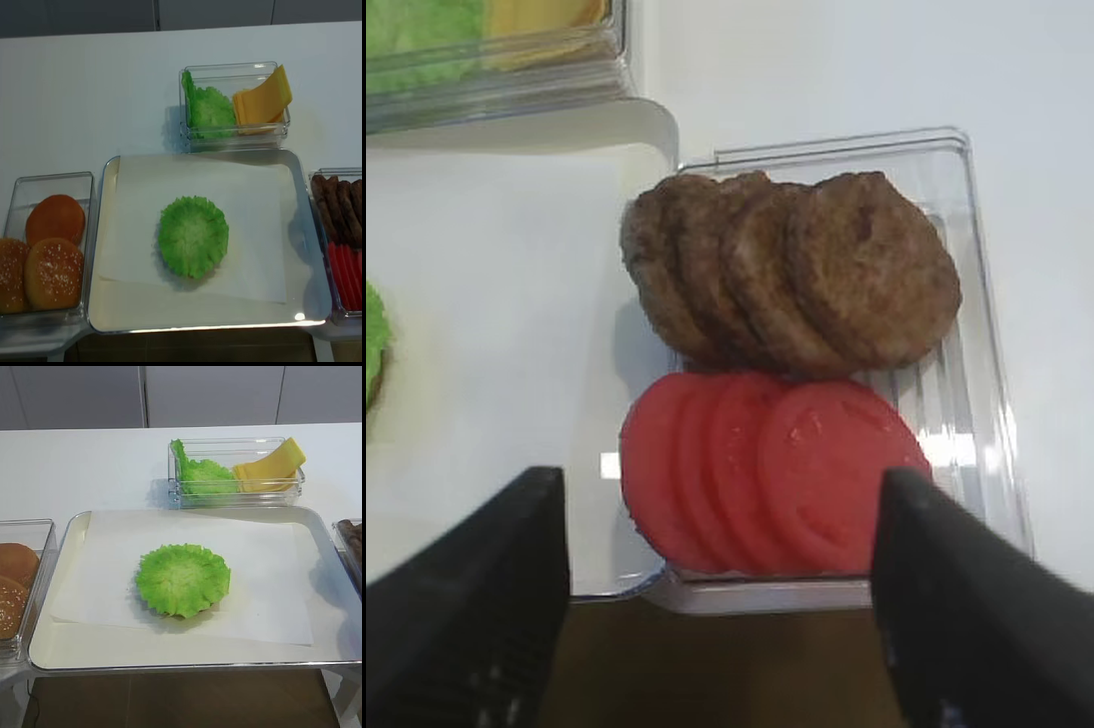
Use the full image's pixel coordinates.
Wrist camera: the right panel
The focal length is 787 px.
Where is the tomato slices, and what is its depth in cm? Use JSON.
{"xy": [768, 471], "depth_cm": 30.3}
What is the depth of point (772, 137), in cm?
42.3
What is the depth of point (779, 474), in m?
0.304
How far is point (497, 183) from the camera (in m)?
0.432
